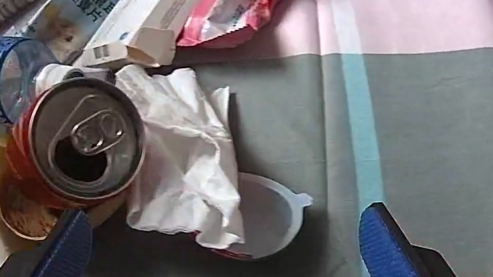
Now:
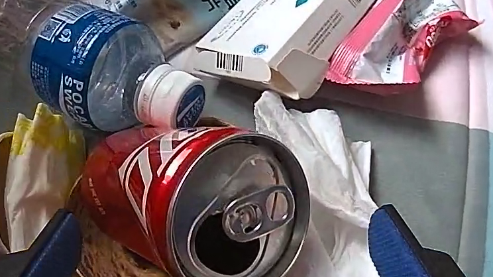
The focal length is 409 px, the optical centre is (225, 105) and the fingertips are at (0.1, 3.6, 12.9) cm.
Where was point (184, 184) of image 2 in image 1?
[37, 122]
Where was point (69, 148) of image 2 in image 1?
out of view
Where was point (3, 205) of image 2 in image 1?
out of view
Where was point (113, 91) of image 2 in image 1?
[20, 93]
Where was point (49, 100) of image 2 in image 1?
out of view
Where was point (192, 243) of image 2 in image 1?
[53, 162]
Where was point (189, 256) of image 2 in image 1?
[54, 172]
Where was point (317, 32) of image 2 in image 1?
[167, 11]
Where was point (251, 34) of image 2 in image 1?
[119, 28]
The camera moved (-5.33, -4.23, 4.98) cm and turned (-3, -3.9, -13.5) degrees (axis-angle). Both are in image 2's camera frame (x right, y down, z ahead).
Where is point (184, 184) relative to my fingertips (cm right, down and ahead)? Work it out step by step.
Match in image 1: (37, 122)
Lens distortion: significant, but it mostly cancels in the depth
Without the rotation = (37, 122) rotated by (3, 3.9, 13.5) degrees = (73, 61)
Shift in y = 61 - 184 = -123 px
Pixels from centre = 61 - 105 = -44 px
Depth = (focal length · move down - pixels from centre · move ahead) / shift = (409 · (-4.23) - (-44) · 4.98) / (-123) = (-1730.07 - (-219.12)) / (-123) = -1510.95 / (-123) = 12.3 cm
Right of the camera = (x - centre x) · depth / focal length = (184 - 225) · 12.3 / 409 = -1.2 cm
Down from the camera = (y - centre y) · depth / focal length = (184 - 105) · 12.3 / 409 = 2.4 cm
Offset = (right, down, depth) - fingertips = (-1.2, 2.4, 12.3) - (0.1, 3.6, 12.9) = (-1.3, -1.2, -0.6) cm
Between the fingers? maybe
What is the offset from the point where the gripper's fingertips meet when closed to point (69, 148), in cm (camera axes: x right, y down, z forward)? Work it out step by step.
Match in image 1: out of view, so can't triangulate
Depth by eye ≈ 18.7 cm
Right of the camera ≈ -7.6 cm
Down from the camera ≈ 2.1 cm
Offset = (right, down, depth) - fingertips = (-7.6, 2.1, 18.7) - (0.1, 3.6, 12.9) = (-7.7, -1.5, 5.8) cm
Between the fingers? no
